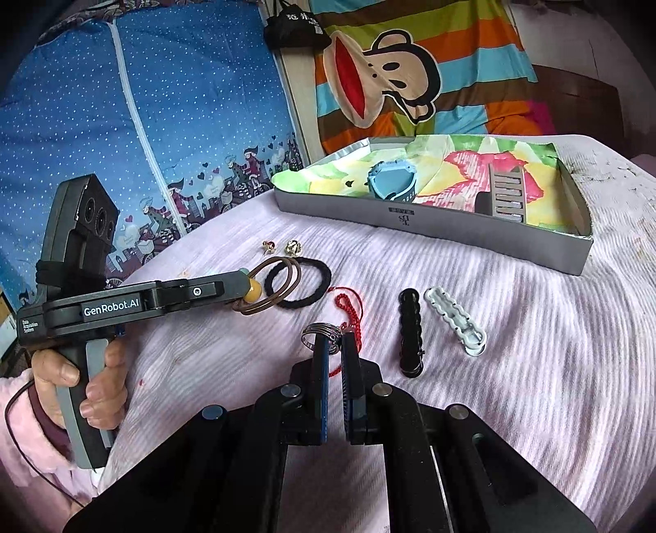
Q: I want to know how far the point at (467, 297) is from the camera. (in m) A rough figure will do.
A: Roughly 0.14 metres
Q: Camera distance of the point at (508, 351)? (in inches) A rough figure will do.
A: Roughly 4 inches
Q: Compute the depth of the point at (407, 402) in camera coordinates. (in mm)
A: Roughly 70 millimetres
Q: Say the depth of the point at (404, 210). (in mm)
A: Roughly 196 millimetres
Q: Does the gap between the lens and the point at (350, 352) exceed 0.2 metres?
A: No
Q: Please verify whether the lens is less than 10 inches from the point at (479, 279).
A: Yes
